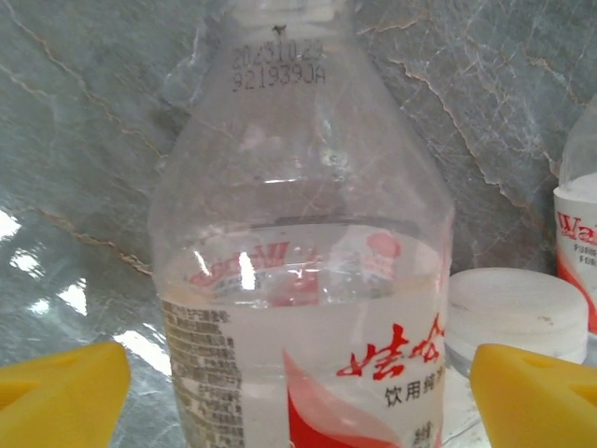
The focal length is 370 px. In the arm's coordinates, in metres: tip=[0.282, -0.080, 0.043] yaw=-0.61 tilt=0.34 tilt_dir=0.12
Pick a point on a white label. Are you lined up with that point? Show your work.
White label: at (322, 368)
Where the gripper would land: (298, 360)
Gap right in the picture ≈ -0.003 m
Gap up in the picture ≈ 0.014 m, after correcting for the viewing angle (in raw pixels, the point is below the landing spot)
Picture right, in the arm's axes = (cos(yaw), sin(yaw)) = (cos(-0.61), sin(-0.61)) = (0.820, -0.573)
Picture up, in the arm's axes = (-sin(yaw), cos(yaw)) = (0.573, 0.820)
Move = gap right × picture right + gap up × picture up = -0.003 × (0.820, -0.573) + 0.014 × (0.573, 0.820) = (0.006, 0.013) m
Goal = tip + move = (0.282, -0.080) + (0.006, 0.013) = (0.288, -0.067) m
Length of the move = √(0.006² + 0.013²) = 0.014 m
Lined up (within 0.02 m)? 0.014 < 0.02, so yes
